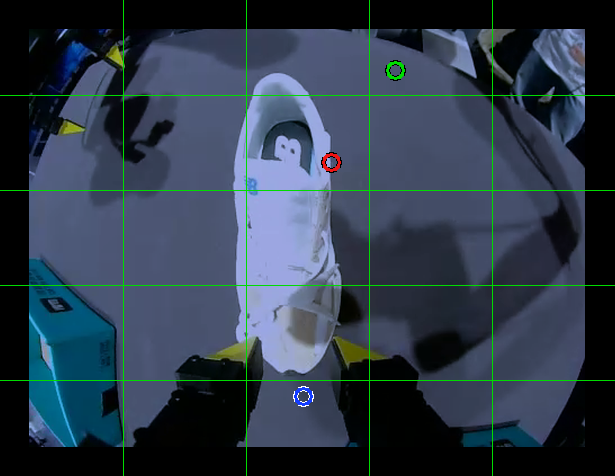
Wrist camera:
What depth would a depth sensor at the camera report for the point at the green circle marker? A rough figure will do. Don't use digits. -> thirty centimetres
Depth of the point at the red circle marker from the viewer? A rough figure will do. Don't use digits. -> twenty-eight centimetres
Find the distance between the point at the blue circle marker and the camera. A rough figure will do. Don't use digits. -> twenty-five centimetres
